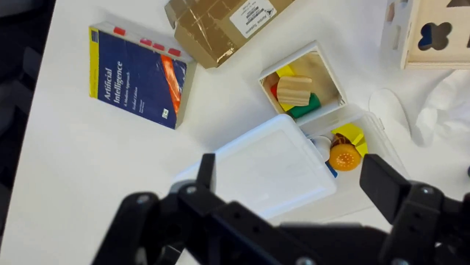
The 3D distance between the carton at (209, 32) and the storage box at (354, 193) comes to 51 cm.
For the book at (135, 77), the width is 25 cm.
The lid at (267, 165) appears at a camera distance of 55 cm.
